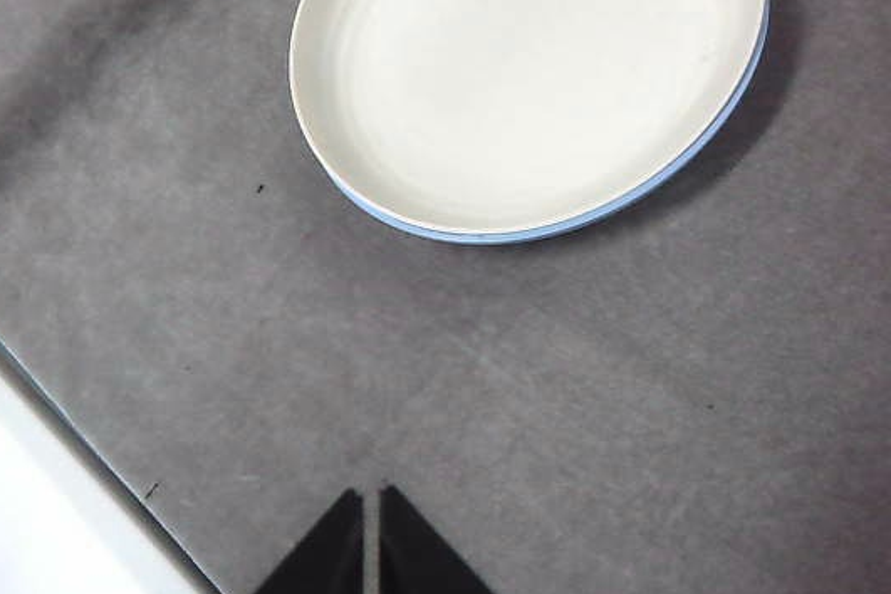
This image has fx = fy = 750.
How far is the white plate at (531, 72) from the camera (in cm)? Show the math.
Physical size ≈ 19.6 cm
Edges: (291, 88), (747, 88)
Apparent size = 747 - 291 = 456 px
Depth = focal length × physical size / apparent size = 750 × 19.6 / 456 = 32.2 cm
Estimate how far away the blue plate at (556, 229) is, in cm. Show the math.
Physical size ≈ 19.7 cm
Edges: (289, 88), (747, 88)
Apparent size = 747 - 289 = 458 px
Depth = focal length × physical size / apparent size = 750 × 19.7 / 458 = 32.3 cm
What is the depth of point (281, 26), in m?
0.424
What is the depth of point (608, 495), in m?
0.278
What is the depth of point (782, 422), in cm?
26.4
